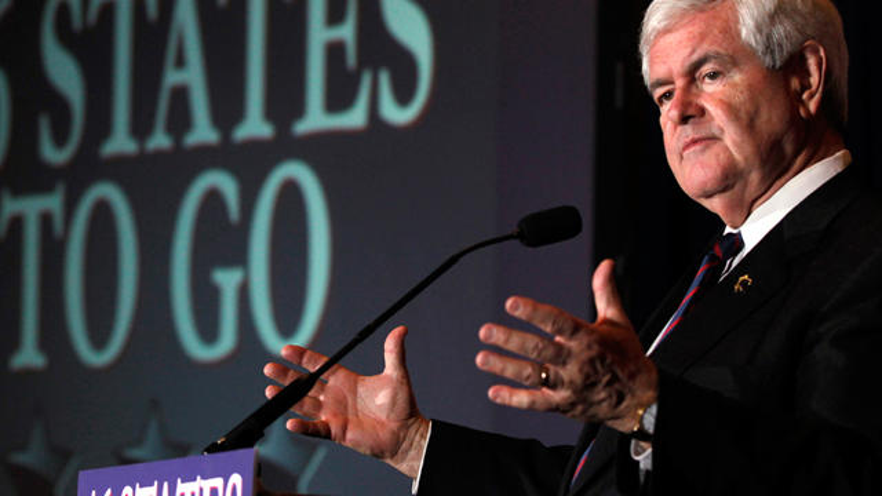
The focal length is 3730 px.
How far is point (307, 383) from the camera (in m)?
3.66
